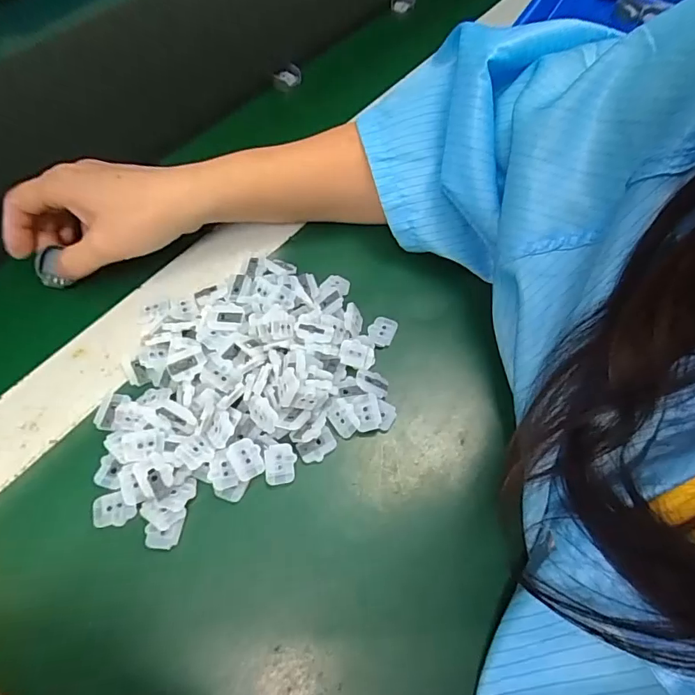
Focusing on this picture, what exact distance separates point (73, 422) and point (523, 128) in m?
0.31

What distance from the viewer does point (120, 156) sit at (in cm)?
59.6

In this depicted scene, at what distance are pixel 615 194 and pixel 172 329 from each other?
265 millimetres

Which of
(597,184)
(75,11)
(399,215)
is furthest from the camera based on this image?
(75,11)

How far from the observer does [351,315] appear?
30.7cm

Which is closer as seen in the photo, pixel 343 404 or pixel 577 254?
pixel 577 254

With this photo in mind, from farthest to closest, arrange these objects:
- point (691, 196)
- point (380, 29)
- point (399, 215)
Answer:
point (380, 29), point (399, 215), point (691, 196)

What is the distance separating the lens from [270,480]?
0.27 m

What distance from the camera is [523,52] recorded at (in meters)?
0.26

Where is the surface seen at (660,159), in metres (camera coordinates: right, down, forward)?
(0.130, -0.078, 0.184)

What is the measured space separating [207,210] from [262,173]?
43 millimetres

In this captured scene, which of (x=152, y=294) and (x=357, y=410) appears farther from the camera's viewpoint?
(x=152, y=294)

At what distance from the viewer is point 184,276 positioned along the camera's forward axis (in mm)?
340

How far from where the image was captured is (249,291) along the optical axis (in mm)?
325

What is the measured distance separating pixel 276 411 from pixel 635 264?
0.20m

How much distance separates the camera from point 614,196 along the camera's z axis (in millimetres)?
232

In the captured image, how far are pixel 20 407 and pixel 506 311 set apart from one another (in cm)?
29.3

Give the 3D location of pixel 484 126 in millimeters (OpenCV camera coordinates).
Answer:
(80, -130, 266)

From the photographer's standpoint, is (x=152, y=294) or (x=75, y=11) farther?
(x=75, y=11)

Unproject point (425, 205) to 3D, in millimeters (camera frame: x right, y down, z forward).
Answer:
(53, -96, 309)

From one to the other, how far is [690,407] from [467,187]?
6.62 inches

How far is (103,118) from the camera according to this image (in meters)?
0.56

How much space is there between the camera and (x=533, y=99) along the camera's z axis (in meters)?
0.25
